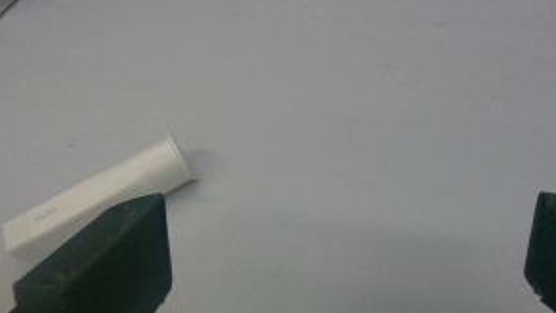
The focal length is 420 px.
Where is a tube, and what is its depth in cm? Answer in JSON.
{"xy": [96, 197], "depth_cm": 19.3}
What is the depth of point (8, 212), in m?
0.22
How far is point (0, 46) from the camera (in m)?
0.33
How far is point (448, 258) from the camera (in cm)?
17.5
